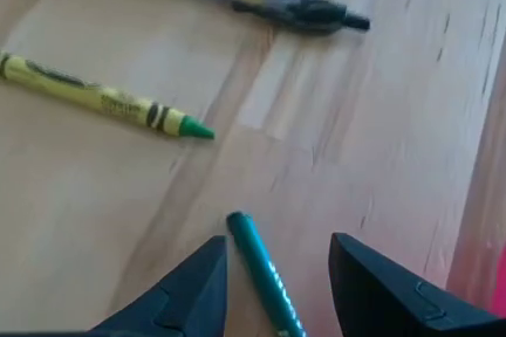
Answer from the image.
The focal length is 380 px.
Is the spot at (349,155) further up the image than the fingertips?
Yes.
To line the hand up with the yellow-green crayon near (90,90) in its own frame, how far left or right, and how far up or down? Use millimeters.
Shift 63 millimeters to the left and 41 millimeters up.
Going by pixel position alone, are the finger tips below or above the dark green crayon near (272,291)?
In the 2D image, the finger tips are above the dark green crayon near (272,291).
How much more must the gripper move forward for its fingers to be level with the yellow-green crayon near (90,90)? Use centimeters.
That'd be 3.9 centimeters.
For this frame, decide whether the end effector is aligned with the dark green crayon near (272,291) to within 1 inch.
Yes.
